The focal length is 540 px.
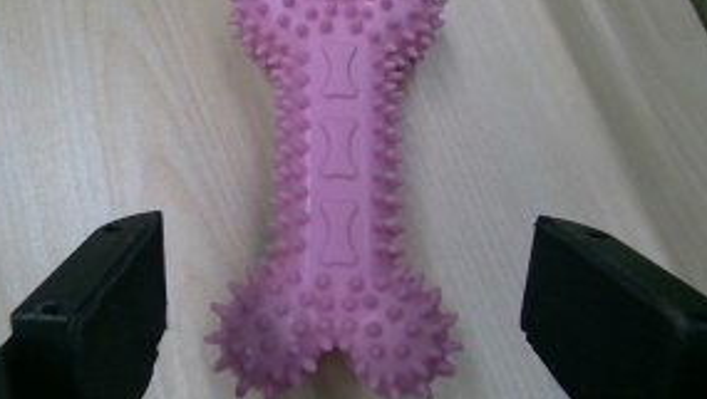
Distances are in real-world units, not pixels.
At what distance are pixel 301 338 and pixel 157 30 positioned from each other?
4.22 inches

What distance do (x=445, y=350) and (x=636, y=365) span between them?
0.054 metres

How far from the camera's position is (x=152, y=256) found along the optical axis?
0.087 meters

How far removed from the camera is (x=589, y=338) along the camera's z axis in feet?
0.281

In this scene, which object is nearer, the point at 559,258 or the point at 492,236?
the point at 559,258

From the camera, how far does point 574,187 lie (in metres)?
0.166

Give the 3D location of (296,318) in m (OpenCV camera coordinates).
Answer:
(-0.013, 0.027, 0.120)

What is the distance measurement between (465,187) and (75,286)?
117mm

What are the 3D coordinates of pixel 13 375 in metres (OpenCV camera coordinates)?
(-0.042, 0.022, 0.062)

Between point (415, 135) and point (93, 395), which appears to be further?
point (415, 135)

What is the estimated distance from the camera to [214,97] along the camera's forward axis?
16.0 centimetres

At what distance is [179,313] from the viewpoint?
144mm

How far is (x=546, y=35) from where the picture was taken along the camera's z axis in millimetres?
177

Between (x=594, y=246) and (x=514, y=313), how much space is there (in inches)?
2.82

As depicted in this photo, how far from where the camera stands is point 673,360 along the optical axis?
0.232 ft

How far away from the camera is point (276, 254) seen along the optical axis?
12.8cm

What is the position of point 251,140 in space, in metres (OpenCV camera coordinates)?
(-0.031, -0.018, 0.158)

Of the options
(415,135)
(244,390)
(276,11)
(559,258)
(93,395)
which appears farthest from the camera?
(415,135)

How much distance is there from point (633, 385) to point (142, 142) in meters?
0.134

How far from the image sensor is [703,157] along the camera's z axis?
0.565 ft

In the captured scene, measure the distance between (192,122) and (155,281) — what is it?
81 mm

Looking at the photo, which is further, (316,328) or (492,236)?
(492,236)

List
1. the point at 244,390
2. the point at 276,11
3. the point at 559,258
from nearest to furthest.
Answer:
the point at 559,258 < the point at 244,390 < the point at 276,11
